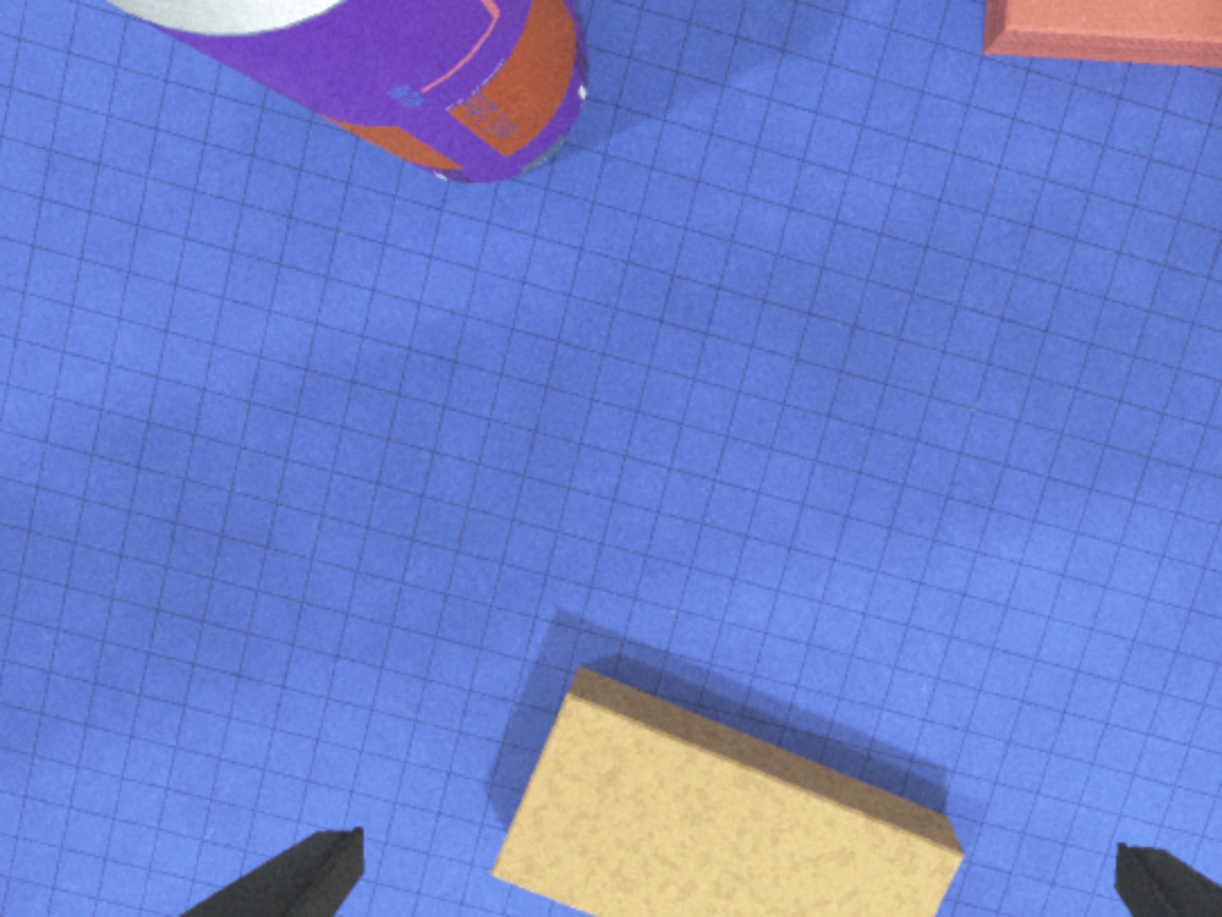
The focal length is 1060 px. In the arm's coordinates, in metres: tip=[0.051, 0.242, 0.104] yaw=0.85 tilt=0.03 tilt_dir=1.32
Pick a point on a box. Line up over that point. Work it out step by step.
Box: pixel (728, 848)
Spot straight below the gripper: (729, 553)
Error right in the image ≈ 0.001 m
Error up in the image ≈ -0.067 m
Image right, in the arm's axes = (cos(yaw), sin(yaw)) = (cos(0.85), sin(0.85)) = (0.660, 0.751)
Image up, in the arm's axes = (-sin(yaw), cos(yaw)) = (-0.751, 0.660)
Move = error right × image right + error up × image up = 0.001 × (0.660, 0.751) + (-0.067) × (-0.751, 0.660) = (0.051, -0.043) m
Target = tip + move = (0.051, 0.242) + (0.051, -0.043) = (0.102, 0.199) m
Length of the move = √(0.051² + (-0.043)²) = 0.067 m
Lined up already (within 0.02 m)? 0.067 ≥ 0.02, so no
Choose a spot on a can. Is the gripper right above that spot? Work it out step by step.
Can: pixel (371, 32)
Spot straight below the gripper: (729, 553)
Error right in the image ≈ -0.048 m
Error up in the image ≈ 0.091 m
Image right, in the arm's axes = (cos(yaw), sin(yaw)) = (cos(0.85), sin(0.85)) = (0.660, 0.751)
Image up, in the arm's axes = (-sin(yaw), cos(yaw)) = (-0.751, 0.660)
Move = error right × image right + error up × image up = -0.048 × (0.660, 0.751) + 0.091 × (-0.751, 0.660) = (-0.100, 0.024) m
Target = tip + move = (0.051, 0.242) + (-0.100, 0.024) = (-0.049, 0.266) m
Length of the move = √((-0.100)² + 0.024²) = 0.103 m
Lined up (within 0.02 m)? 0.103 ≥ 0.02, so no
